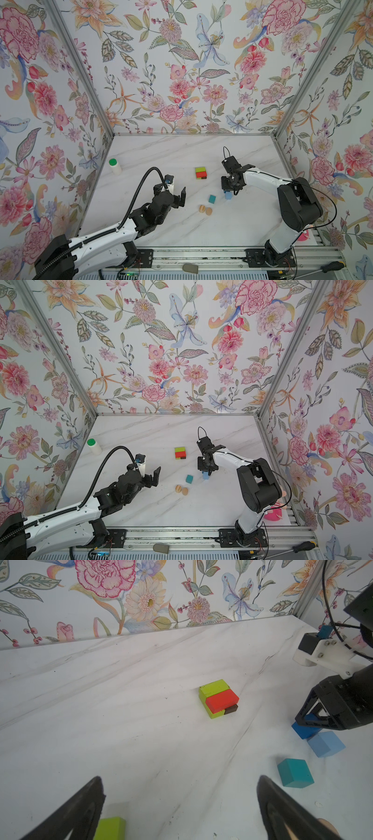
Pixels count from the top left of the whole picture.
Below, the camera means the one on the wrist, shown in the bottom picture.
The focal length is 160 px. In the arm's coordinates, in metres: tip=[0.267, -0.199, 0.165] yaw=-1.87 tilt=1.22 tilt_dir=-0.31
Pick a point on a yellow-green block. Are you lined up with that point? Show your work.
Yellow-green block: at (110, 827)
Going straight down, the gripper lands at: (174, 823)
Error right in the picture ≈ -0.074 m
Error up in the picture ≈ -0.007 m
Picture right, in the arm's axes = (cos(yaw), sin(yaw)) = (cos(-1.87), sin(-1.87)) = (-0.295, -0.956)
Picture up, in the arm's axes = (-sin(yaw), cos(yaw)) = (0.956, -0.295)
Move = error right × picture right + error up × picture up = -0.074 × (-0.295, -0.956) + (-0.007) × (0.956, -0.295) = (0.015, 0.073) m
Goal = tip + move = (0.267, -0.199) + (0.015, 0.073) = (0.282, -0.126) m
Distance to move = √(0.015² + 0.073²) = 0.075 m
Lined up (within 0.02 m)? 0.075 ≥ 0.02, so no
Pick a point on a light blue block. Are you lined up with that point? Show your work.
Light blue block: at (326, 744)
Going straight down, the gripper lands at: (174, 823)
Error right in the picture ≈ 0.247 m
Error up in the picture ≈ 0.092 m
Picture right, in the arm's axes = (cos(yaw), sin(yaw)) = (cos(-1.87), sin(-1.87)) = (-0.295, -0.956)
Picture up, in the arm's axes = (-sin(yaw), cos(yaw)) = (0.956, -0.295)
Move = error right × picture right + error up × picture up = 0.247 × (-0.295, -0.956) + 0.092 × (0.956, -0.295) = (0.015, -0.263) m
Goal = tip + move = (0.267, -0.199) + (0.015, -0.263) = (0.282, -0.462) m
Distance to move = √(0.015² + (-0.263)²) = 0.263 m
Lined up (within 0.02 m)? 0.263 ≥ 0.02, so no
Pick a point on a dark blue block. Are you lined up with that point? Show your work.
Dark blue block: at (304, 730)
Going straight down, the gripper lands at: (174, 823)
Error right in the picture ≈ 0.238 m
Error up in the picture ≈ 0.124 m
Picture right, in the arm's axes = (cos(yaw), sin(yaw)) = (cos(-1.87), sin(-1.87)) = (-0.295, -0.956)
Picture up, in the arm's axes = (-sin(yaw), cos(yaw)) = (0.956, -0.295)
Move = error right × picture right + error up × picture up = 0.238 × (-0.295, -0.956) + 0.124 × (0.956, -0.295) = (0.048, -0.264) m
Goal = tip + move = (0.267, -0.199) + (0.048, -0.264) = (0.315, -0.463) m
Distance to move = √(0.048² + (-0.264)²) = 0.268 m
Lined up (within 0.02 m)? 0.268 ≥ 0.02, so no
